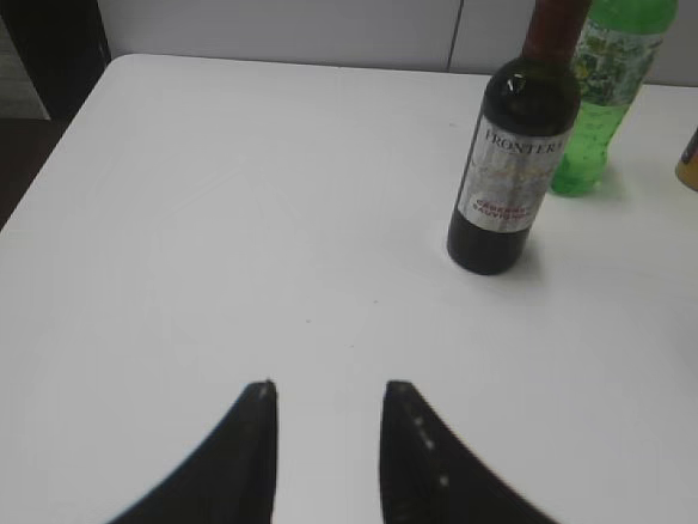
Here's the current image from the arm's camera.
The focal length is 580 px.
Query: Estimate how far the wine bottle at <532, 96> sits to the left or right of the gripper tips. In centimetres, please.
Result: 12.2 right
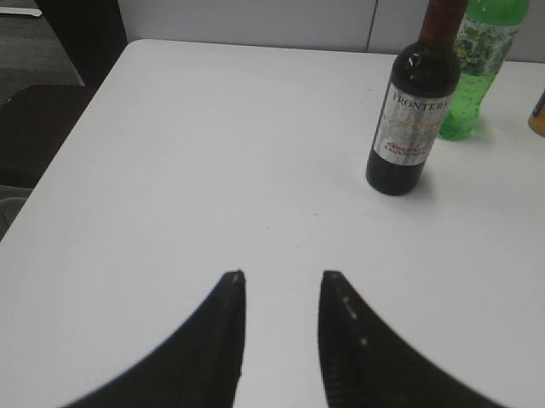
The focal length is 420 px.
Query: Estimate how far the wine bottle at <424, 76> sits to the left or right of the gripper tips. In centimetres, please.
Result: 12.2 right
